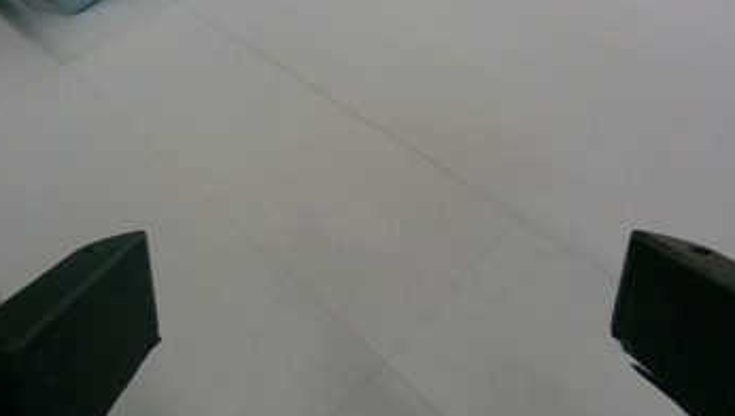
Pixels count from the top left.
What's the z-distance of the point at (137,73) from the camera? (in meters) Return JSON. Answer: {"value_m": 0.299}
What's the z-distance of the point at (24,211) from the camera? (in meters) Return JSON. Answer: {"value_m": 0.242}
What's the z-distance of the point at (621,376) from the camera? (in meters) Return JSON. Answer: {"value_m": 0.177}
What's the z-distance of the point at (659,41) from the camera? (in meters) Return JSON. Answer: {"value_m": 0.275}
